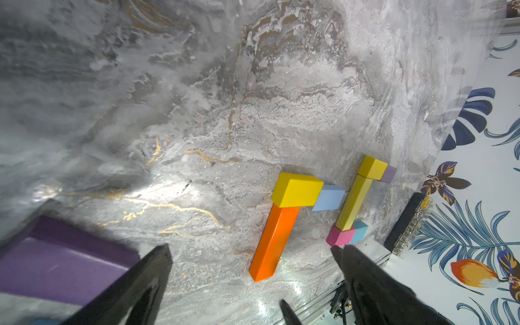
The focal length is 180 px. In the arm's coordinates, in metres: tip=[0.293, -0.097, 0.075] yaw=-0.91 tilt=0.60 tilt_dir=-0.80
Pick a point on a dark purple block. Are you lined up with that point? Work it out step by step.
Dark purple block: pixel (56, 261)
Spot straight below the gripper: (210, 193)
Error right in the picture ≈ -0.086 m
Error up in the picture ≈ 0.000 m
Picture right, in the arm's axes = (cos(yaw), sin(yaw)) = (cos(-0.91), sin(-0.91)) = (0.614, -0.790)
Picture up, in the arm's axes = (-sin(yaw), cos(yaw)) = (0.790, 0.614)
Move = error right · picture right + error up · picture up = -0.086 · (0.614, -0.790) + 0.000 · (0.790, 0.614) = (-0.053, 0.068) m
New position = tip + move = (0.293, -0.097) + (-0.053, 0.068) = (0.240, -0.029) m
Length of the move = √((-0.053)² + 0.068²) = 0.086 m
Lined up (within 0.02 m)? 0.086 ≥ 0.02, so no
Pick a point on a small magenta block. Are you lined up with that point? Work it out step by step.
Small magenta block: pixel (338, 236)
Spot straight below the gripper: (210, 193)
Error right in the picture ≈ 0.196 m
Error up in the picture ≈ -0.147 m
Picture right, in the arm's axes = (cos(yaw), sin(yaw)) = (cos(-0.91), sin(-0.91)) = (0.614, -0.790)
Picture up, in the arm's axes = (-sin(yaw), cos(yaw)) = (0.790, 0.614)
Move = error right · picture right + error up · picture up = 0.196 · (0.614, -0.790) + (-0.147) · (0.790, 0.614) = (0.004, -0.245) m
New position = tip + move = (0.293, -0.097) + (0.004, -0.245) = (0.297, -0.342) m
Length of the move = √(0.004² + (-0.245)²) = 0.245 m
Lined up (within 0.02 m)? 0.245 ≥ 0.02, so no
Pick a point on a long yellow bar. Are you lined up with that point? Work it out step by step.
Long yellow bar: pixel (354, 202)
Spot straight below the gripper: (210, 193)
Error right in the picture ≈ 0.221 m
Error up in the picture ≈ -0.096 m
Picture right, in the arm's axes = (cos(yaw), sin(yaw)) = (cos(-0.91), sin(-0.91)) = (0.614, -0.790)
Picture up, in the arm's axes = (-sin(yaw), cos(yaw)) = (0.790, 0.614)
Move = error right · picture right + error up · picture up = 0.221 · (0.614, -0.790) + (-0.096) · (0.790, 0.614) = (0.060, -0.234) m
New position = tip + move = (0.293, -0.097) + (0.060, -0.234) = (0.353, -0.331) m
Length of the move = √(0.060² + (-0.234)²) = 0.242 m
Lined up (within 0.02 m)? 0.242 ≥ 0.02, so no
